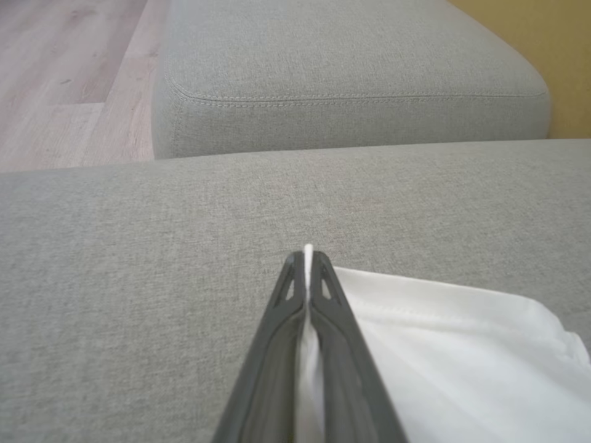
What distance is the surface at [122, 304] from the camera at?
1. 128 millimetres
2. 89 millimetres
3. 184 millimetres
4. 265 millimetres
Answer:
1. 128 millimetres
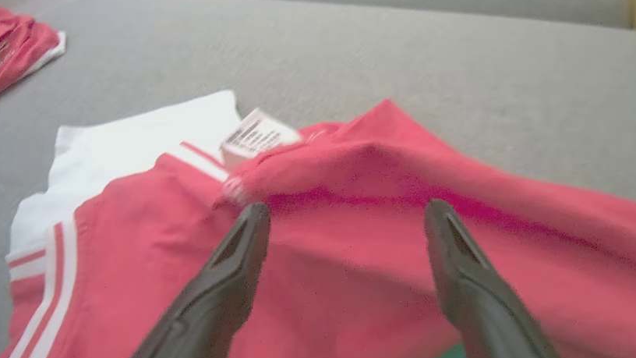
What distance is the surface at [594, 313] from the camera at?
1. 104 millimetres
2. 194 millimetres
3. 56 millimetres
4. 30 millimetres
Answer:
1. 104 millimetres
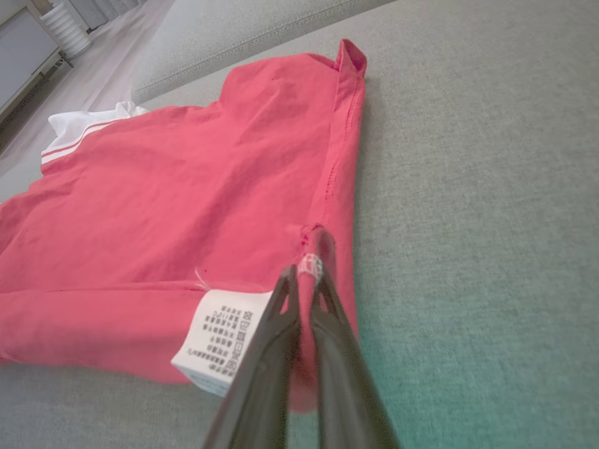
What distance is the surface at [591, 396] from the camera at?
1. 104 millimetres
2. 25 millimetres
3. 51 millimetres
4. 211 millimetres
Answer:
1. 104 millimetres
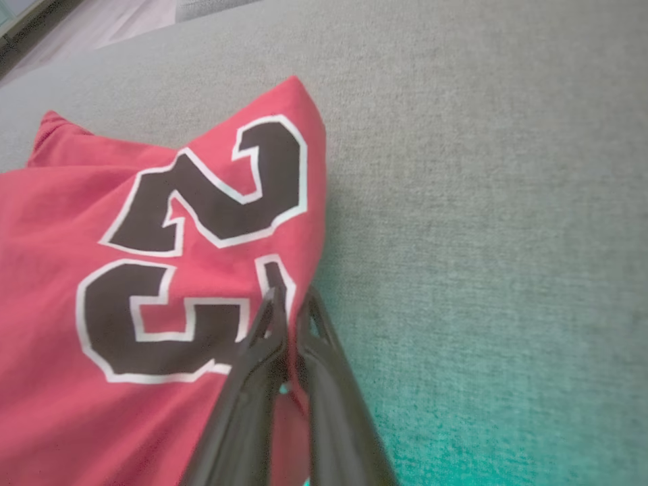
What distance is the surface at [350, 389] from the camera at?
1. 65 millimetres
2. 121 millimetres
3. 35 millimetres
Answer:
1. 65 millimetres
